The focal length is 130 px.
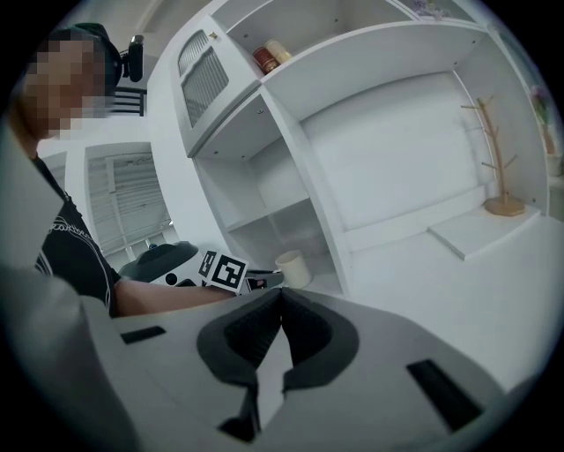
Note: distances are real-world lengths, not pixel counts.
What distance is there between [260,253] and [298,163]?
334 mm

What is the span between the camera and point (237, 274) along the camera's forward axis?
23.9 cm

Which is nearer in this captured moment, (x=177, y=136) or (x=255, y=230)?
(x=255, y=230)

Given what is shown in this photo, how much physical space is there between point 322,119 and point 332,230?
393mm

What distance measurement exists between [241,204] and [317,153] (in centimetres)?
32.0

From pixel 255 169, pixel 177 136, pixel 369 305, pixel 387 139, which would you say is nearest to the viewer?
pixel 369 305

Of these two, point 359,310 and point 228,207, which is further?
point 228,207

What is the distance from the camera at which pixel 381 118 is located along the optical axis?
30.0cm

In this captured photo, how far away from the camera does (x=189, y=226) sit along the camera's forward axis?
961 mm

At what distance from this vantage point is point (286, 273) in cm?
35.5

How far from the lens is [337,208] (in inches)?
17.66

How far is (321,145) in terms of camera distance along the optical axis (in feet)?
1.345

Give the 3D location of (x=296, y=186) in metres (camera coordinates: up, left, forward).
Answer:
(0.141, -0.052, 0.490)

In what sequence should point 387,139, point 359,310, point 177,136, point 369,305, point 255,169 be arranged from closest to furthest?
point 359,310 < point 369,305 < point 387,139 < point 255,169 < point 177,136

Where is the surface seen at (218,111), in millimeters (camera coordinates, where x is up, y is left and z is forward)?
(266, 153, 241)

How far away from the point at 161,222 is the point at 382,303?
6.610 meters

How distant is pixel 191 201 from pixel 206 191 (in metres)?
0.642

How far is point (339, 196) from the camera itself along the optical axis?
1.426 feet

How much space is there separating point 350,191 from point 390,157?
0.574ft

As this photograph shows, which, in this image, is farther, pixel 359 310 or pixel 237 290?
pixel 237 290

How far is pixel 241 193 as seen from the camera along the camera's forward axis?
0.463 metres

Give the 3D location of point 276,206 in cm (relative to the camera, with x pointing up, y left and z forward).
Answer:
(3.7, 1.4, 27.4)

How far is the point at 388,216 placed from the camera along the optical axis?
1.251 feet
